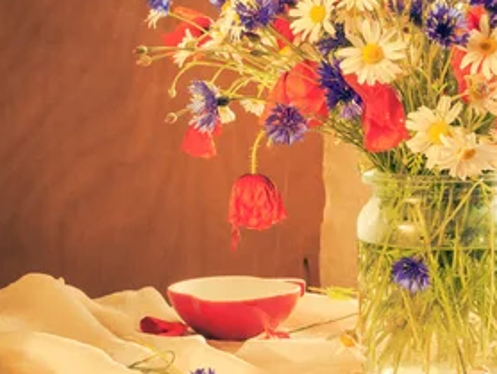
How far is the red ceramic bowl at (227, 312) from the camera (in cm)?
113.0
